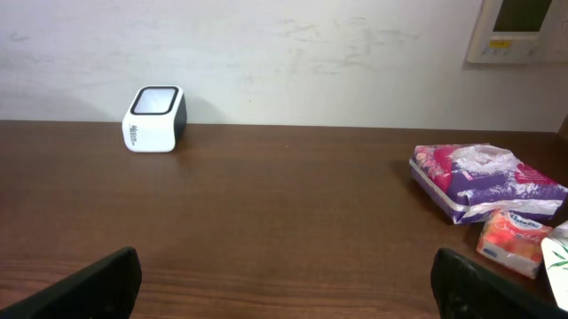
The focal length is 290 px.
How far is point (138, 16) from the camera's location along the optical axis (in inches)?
21.16

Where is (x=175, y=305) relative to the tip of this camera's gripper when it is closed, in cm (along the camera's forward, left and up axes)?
(16.8, 9.7, -10.0)

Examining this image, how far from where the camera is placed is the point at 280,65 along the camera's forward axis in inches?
22.38

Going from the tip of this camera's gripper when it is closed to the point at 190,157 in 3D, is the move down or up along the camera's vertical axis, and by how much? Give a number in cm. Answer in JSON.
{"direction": "up", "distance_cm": 3.7}

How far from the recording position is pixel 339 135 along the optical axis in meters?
0.59

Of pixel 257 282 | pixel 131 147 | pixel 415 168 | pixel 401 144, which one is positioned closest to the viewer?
pixel 257 282

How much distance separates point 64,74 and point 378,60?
64.4 centimetres

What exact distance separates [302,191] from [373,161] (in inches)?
6.15

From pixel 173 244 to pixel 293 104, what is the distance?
1.246 feet

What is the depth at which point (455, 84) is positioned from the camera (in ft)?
1.86

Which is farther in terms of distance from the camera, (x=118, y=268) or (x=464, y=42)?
(x=464, y=42)

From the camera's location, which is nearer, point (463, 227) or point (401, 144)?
point (463, 227)

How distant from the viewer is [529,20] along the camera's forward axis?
49.5cm

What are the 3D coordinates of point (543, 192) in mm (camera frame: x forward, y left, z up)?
(330, -303, -39)

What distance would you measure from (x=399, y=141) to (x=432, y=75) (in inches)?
5.69

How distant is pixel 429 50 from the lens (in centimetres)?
54.0

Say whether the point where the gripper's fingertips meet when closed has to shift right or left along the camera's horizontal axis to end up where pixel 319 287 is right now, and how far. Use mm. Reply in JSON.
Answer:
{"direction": "right", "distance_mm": 38}

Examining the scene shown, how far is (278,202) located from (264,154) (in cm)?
13.8

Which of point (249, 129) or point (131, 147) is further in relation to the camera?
point (249, 129)

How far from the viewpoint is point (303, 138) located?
573 millimetres

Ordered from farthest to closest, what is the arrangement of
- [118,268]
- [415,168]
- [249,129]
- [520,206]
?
[249,129], [415,168], [520,206], [118,268]

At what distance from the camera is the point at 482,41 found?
1.693ft

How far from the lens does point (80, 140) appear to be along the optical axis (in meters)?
0.56

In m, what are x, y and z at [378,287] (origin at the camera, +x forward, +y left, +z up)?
(0.280, -0.095, -0.126)

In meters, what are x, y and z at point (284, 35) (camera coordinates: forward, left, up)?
(0.542, -0.006, 0.232)

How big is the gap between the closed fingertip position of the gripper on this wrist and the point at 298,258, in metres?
0.23

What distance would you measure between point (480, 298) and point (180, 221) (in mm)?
342
